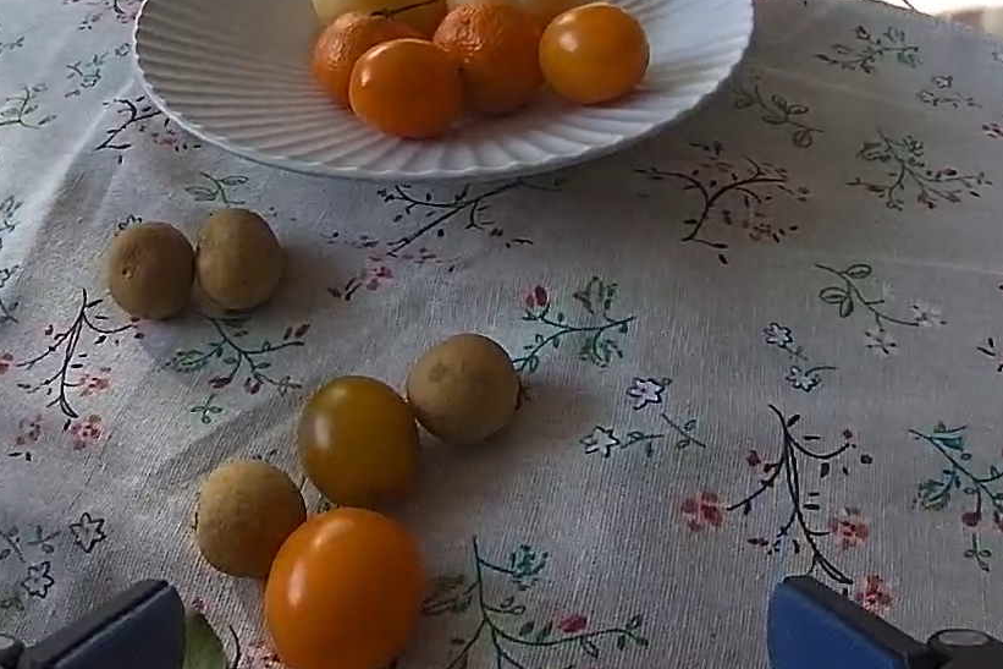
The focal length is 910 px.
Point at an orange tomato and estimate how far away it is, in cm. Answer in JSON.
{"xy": [345, 583], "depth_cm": 17.1}
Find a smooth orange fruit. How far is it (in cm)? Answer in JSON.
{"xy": [589, 49], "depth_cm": 24.8}
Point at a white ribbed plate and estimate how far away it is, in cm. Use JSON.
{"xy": [229, 26], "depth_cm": 29.5}
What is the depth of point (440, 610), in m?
0.190
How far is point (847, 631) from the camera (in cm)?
10.6
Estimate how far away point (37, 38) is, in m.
0.341
